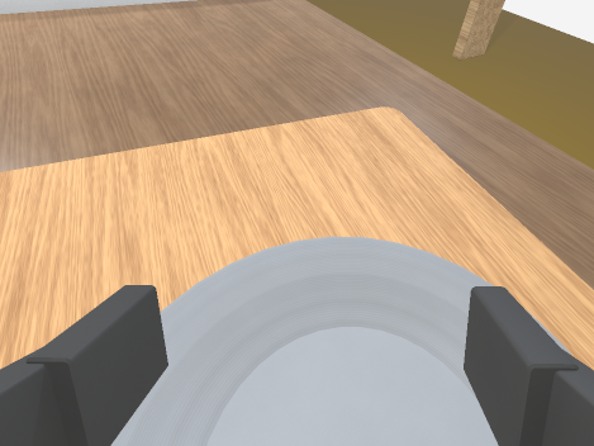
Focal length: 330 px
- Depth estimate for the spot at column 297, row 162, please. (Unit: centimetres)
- 30.1 centimetres
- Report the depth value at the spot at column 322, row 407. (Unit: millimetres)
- 170 millimetres
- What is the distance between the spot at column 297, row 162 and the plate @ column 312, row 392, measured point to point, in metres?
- 0.189 metres
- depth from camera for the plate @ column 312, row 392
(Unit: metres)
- 0.175 metres
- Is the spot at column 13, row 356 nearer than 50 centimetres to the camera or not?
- yes
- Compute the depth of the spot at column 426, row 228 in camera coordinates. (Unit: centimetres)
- 25.0 centimetres
